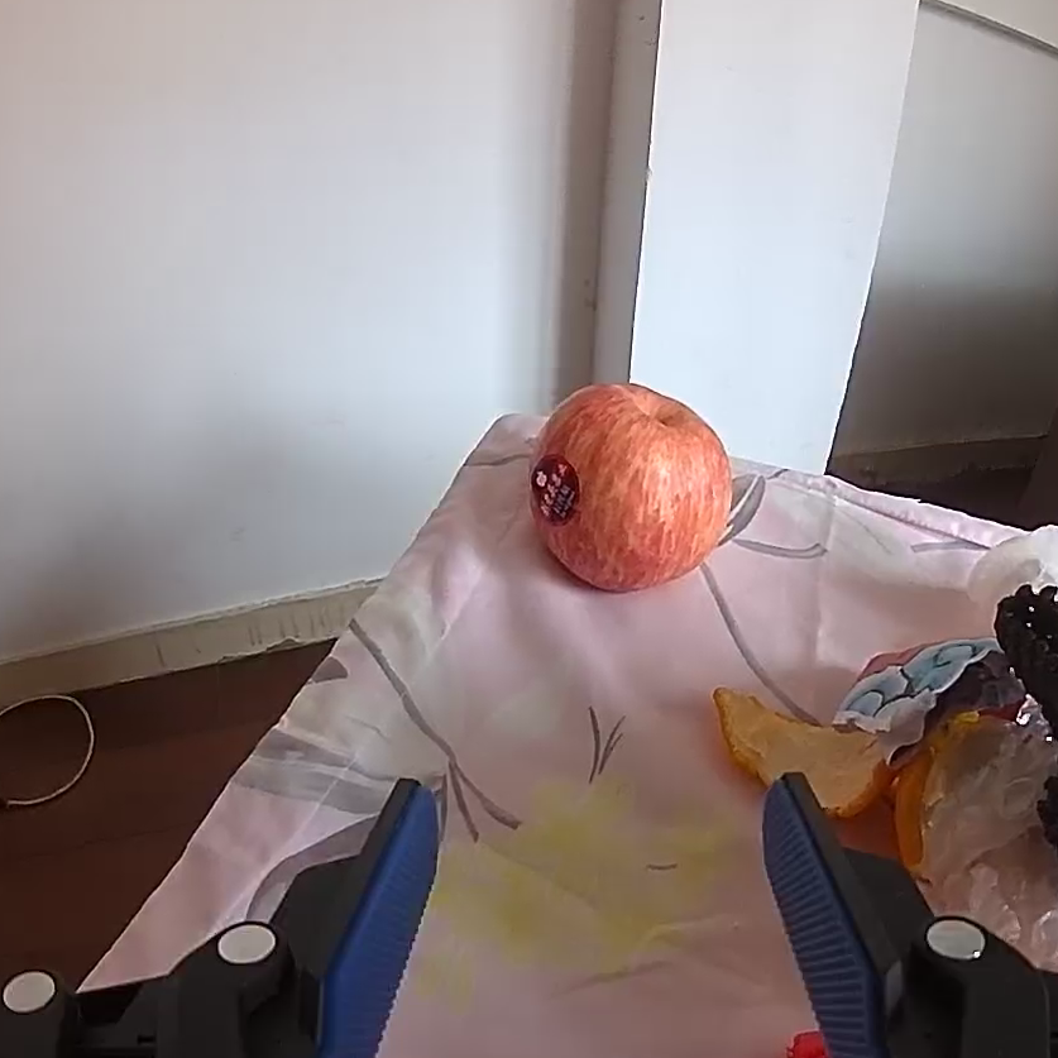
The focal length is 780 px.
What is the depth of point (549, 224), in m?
0.714
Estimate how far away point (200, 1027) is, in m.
0.061
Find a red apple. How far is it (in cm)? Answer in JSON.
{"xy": [627, 491], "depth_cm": 28.1}
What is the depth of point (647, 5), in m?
0.520
